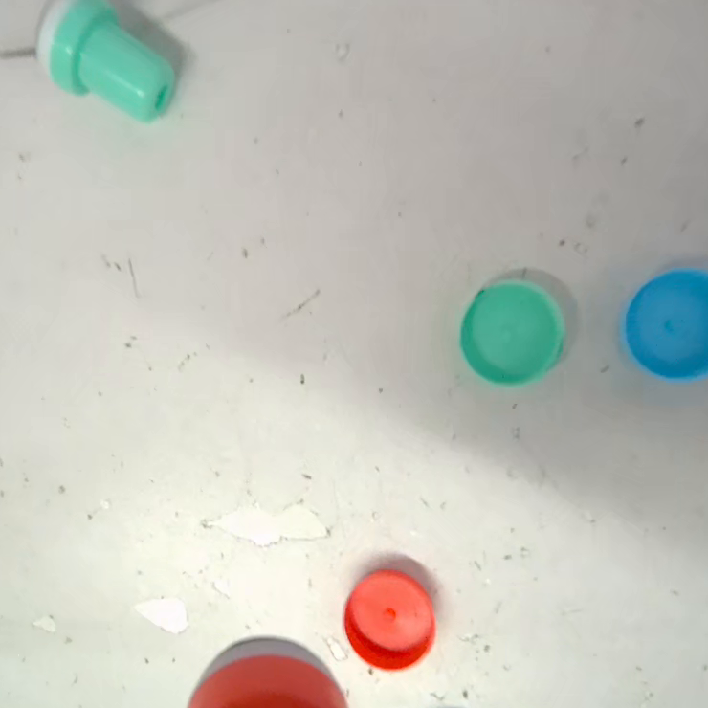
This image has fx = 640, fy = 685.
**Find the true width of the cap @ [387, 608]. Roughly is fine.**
3 cm

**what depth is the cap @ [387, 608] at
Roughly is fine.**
19 cm

